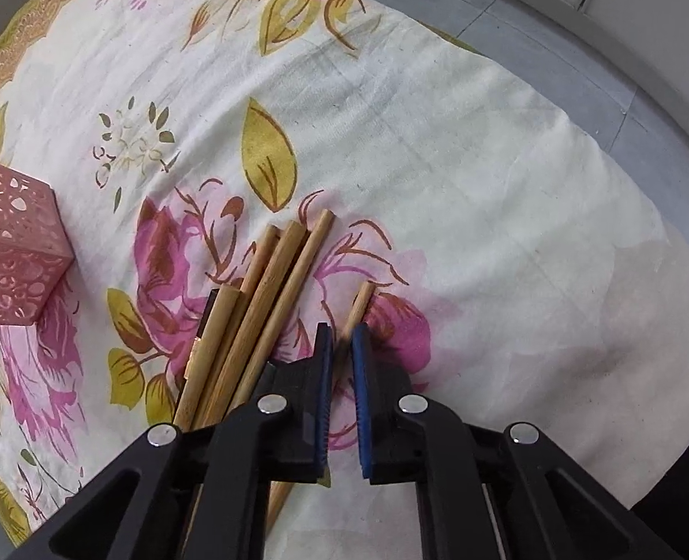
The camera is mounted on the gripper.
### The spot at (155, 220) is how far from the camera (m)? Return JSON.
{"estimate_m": 0.147}

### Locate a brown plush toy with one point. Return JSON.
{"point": null}

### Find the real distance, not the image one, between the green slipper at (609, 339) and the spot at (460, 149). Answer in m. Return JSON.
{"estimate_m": null}

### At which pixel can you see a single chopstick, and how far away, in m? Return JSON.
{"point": [362, 297], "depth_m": 0.127}

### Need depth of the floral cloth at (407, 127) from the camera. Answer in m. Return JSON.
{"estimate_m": 0.128}

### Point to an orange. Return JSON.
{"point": null}

